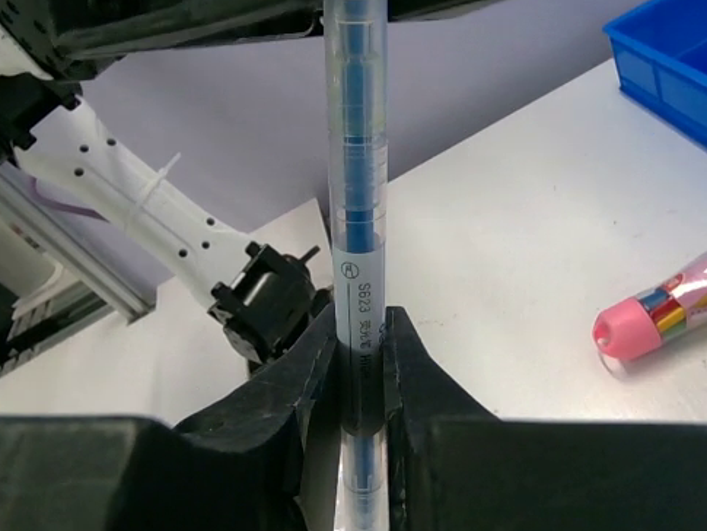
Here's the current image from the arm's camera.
Which of point (251, 425) or point (631, 331) is the shorter distance from the camera? Answer: Point (251, 425)
I need to know: is point (582, 458) over 5.4 cm from the camera? (Y/N) Answer: N
Which is at a greater distance from the camera, point (15, 162) or point (458, 26)? Answer: Point (458, 26)
What's the straight distance from point (582, 458) over to point (458, 26)? Answer: 75 cm
depth check: point (210, 180) vs point (286, 455), which is farther Answer: Point (210, 180)
